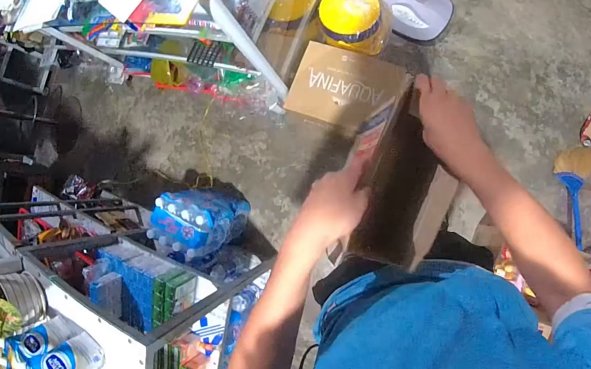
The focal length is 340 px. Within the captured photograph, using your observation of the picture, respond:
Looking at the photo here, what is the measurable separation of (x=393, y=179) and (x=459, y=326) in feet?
1.475

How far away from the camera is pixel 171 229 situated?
1.092m

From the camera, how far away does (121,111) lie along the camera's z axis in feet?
5.473

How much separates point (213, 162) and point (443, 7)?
1.257 m

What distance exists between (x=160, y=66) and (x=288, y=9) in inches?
28.45

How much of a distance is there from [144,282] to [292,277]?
0.679 metres

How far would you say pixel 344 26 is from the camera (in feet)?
3.535

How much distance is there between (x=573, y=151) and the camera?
1.129 m

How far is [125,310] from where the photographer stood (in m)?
0.871

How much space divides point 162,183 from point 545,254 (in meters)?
1.579

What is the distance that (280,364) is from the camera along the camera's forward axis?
362mm

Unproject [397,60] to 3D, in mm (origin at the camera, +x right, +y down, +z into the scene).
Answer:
(444, -577, 1405)

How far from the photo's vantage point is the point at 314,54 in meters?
1.147

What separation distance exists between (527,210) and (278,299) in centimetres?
30.5

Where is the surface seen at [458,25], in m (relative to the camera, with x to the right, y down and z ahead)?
(0.716, -0.763, 1.296)

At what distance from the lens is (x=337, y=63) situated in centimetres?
112.8

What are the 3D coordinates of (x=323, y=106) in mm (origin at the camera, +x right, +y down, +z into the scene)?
(90, -266, 1123)

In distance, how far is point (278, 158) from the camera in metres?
1.463
